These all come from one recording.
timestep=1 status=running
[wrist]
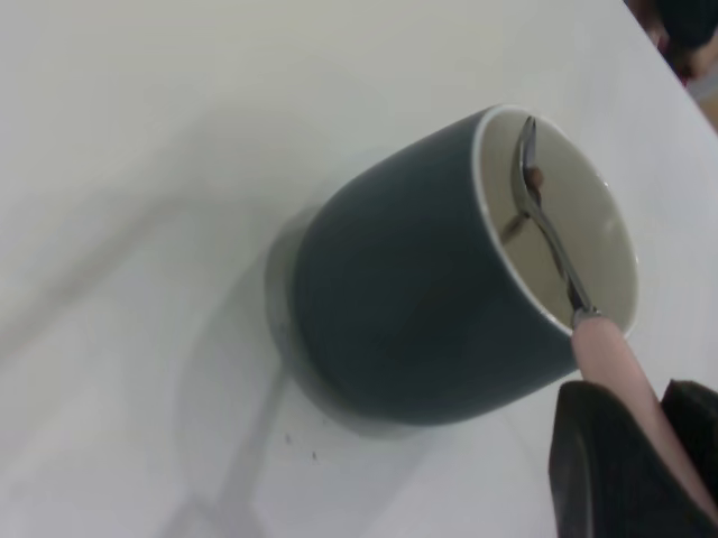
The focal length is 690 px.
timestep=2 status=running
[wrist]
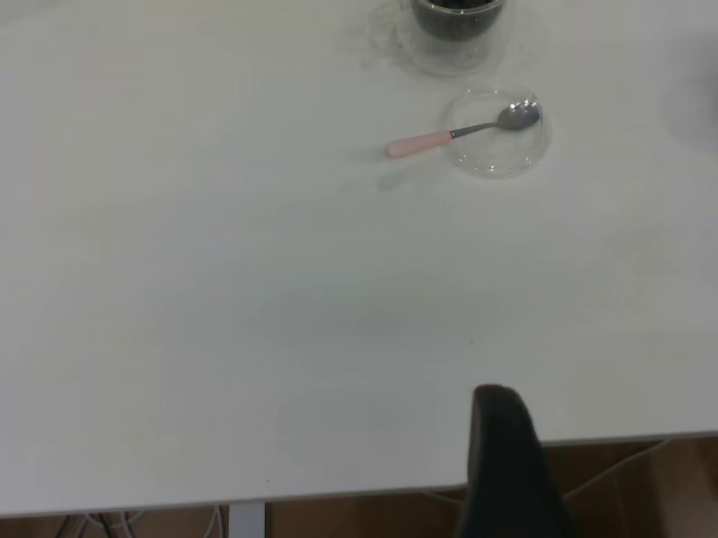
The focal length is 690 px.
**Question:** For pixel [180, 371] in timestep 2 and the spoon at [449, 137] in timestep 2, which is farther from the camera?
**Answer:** spoon at [449, 137] in timestep 2

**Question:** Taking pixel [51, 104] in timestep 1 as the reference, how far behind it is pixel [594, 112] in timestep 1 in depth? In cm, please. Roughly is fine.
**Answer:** 28

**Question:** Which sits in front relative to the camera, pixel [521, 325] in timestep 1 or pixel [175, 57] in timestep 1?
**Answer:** pixel [521, 325] in timestep 1

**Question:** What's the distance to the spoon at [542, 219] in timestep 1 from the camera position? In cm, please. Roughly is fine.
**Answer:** 23

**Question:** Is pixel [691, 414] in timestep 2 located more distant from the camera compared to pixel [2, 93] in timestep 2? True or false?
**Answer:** False.

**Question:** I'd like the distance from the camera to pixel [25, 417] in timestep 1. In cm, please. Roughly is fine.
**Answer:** 17

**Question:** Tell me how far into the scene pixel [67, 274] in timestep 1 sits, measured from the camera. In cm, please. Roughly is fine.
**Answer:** 19

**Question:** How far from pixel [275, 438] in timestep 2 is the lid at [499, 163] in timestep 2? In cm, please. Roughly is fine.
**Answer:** 27

